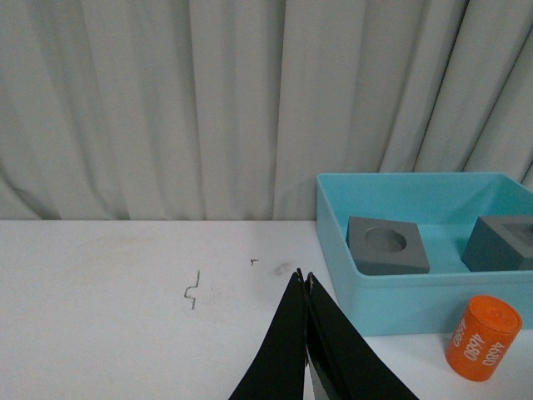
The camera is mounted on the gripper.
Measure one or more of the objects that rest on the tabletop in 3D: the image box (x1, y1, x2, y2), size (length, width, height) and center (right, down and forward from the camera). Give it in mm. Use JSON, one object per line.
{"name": "orange cylinder", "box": [446, 295, 522, 382], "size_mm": [43, 41, 82], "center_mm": [219, 147, 337]}

